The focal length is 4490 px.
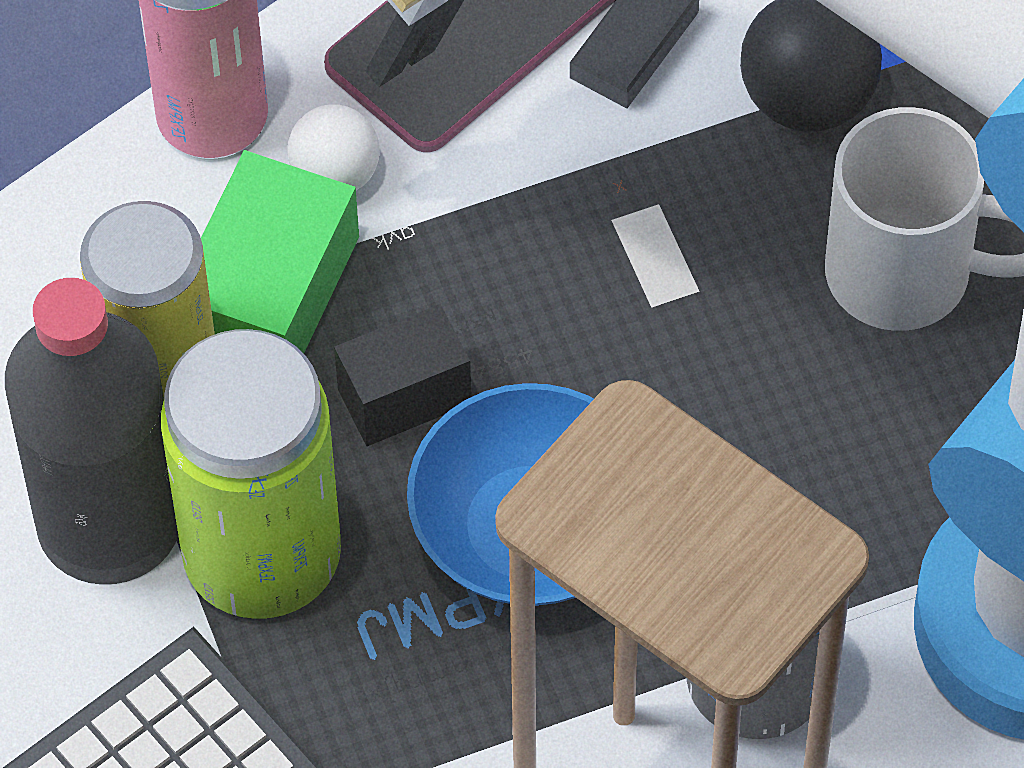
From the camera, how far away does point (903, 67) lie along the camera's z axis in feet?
6.993

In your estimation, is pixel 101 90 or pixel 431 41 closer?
pixel 431 41

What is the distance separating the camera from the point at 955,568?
1.964m

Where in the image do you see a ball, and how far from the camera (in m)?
(808, 65), 2.062 m

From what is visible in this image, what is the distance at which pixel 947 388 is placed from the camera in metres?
2.047

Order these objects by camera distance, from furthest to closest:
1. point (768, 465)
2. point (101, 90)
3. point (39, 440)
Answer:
point (101, 90), point (768, 465), point (39, 440)

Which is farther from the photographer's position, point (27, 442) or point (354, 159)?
point (354, 159)

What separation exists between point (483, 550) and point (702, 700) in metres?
0.126

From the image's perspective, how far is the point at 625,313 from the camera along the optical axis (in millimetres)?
2068

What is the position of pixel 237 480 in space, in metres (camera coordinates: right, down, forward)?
(-0.115, 0.040, 1.880)

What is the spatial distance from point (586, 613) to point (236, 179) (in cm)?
25.8

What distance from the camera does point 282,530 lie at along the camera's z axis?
1.919 meters

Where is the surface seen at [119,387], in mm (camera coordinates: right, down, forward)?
(-164, 1, 1880)

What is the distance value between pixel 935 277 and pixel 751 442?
0.366ft

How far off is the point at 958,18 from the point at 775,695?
1.308ft

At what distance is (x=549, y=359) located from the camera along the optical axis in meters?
2.057

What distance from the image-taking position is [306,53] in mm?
2139

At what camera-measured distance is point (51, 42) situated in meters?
2.574
